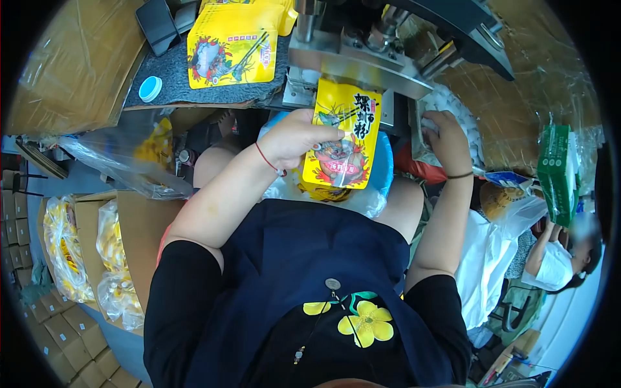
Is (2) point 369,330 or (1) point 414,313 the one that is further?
(1) point 414,313

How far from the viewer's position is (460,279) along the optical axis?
58.7 centimetres

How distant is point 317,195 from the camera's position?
683 mm

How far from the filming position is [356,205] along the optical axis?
22.33 inches

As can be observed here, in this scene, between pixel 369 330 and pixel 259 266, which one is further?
pixel 259 266

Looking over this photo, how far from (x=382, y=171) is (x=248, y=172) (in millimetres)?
386

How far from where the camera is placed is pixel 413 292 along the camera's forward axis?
0.312 m

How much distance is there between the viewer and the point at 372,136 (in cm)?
31.3

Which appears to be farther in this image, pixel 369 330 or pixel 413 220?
pixel 413 220

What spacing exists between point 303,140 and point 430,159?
26.0 cm

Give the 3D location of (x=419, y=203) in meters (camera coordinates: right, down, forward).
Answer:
(0.349, 0.028, 0.543)

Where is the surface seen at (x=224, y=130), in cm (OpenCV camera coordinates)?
(-37.9, -30.2, 85.8)

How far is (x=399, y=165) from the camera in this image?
929 millimetres

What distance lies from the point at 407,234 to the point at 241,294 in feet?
1.540

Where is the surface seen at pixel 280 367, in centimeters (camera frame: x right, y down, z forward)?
(-2.5, 18.0, 14.9)

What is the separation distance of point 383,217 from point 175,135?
1092mm

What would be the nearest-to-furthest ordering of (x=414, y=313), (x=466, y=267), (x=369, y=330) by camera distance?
(x=369, y=330), (x=414, y=313), (x=466, y=267)

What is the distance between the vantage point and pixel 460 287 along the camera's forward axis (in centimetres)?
57.2

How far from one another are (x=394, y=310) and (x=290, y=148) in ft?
0.936

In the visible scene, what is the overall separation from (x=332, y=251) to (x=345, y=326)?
0.155 metres

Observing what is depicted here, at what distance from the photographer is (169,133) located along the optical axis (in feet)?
2.209

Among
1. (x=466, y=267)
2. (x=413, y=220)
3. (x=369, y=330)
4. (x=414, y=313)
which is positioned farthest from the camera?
(x=466, y=267)

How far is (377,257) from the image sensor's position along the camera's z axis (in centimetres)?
38.5
